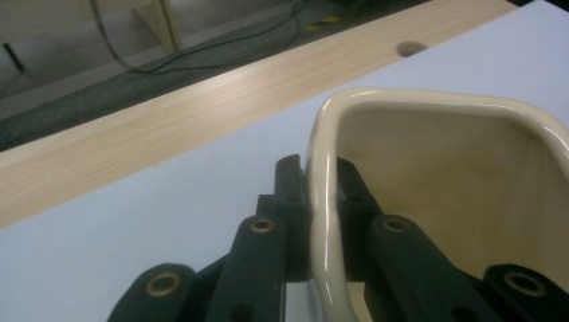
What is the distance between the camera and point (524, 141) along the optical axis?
9.8 cm

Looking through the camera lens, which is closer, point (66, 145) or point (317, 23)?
point (66, 145)

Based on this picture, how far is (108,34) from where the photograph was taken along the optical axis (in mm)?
1387

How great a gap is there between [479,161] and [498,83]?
0.915 ft

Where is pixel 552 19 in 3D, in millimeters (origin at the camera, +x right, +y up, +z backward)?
(379, 199, -409)

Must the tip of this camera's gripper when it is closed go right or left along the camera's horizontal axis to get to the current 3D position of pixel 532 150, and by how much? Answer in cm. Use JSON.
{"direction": "right", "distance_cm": 7.3}

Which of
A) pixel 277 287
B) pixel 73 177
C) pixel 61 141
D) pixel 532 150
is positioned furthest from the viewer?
pixel 61 141

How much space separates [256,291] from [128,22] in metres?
1.756

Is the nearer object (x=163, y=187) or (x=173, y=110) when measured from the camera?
(x=163, y=187)

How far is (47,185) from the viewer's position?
254mm

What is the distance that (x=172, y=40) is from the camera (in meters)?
1.306

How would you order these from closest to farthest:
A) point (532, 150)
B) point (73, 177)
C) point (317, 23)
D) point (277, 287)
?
point (277, 287)
point (532, 150)
point (73, 177)
point (317, 23)

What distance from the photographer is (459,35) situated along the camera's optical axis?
377mm

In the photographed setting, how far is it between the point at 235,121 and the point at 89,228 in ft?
0.527

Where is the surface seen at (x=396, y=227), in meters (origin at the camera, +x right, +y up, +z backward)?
(0.028, -0.017, -0.072)

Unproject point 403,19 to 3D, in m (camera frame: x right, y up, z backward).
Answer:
(0.179, 0.211, -0.431)

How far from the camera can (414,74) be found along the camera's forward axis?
32.8 centimetres

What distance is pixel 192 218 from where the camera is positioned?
219 millimetres

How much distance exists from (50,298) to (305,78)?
303 millimetres

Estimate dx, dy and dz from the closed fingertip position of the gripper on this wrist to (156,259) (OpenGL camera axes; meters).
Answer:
(-0.099, -0.062, -0.088)

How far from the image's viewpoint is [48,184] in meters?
0.255

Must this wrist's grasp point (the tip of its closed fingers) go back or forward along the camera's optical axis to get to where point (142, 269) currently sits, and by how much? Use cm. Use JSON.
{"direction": "forward", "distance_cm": 8.4}

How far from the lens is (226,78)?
1.115 feet

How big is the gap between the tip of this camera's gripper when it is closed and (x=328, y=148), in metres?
0.024

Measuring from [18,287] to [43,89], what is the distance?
1.322 meters

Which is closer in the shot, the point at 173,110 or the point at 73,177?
the point at 73,177

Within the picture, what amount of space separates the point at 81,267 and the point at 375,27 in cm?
43.6
